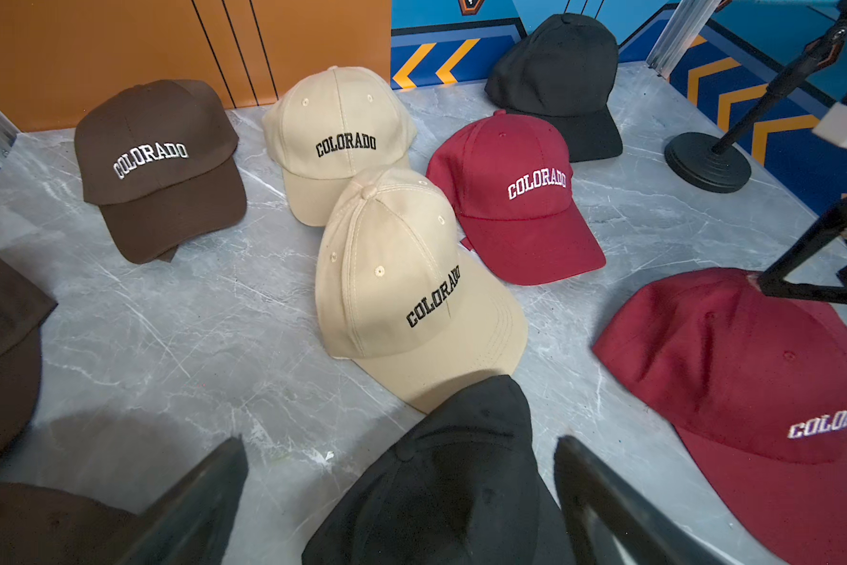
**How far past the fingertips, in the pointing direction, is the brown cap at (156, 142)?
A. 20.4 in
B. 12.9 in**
B

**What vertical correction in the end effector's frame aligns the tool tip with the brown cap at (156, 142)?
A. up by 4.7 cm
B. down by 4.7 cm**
A

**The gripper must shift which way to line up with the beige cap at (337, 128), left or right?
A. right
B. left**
B

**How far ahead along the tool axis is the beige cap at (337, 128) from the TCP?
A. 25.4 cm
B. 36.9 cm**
B

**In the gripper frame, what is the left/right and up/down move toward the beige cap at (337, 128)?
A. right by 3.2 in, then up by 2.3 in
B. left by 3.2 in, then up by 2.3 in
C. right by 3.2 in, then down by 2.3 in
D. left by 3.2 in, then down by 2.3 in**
B

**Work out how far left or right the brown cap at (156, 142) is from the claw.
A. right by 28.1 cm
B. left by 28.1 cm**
B

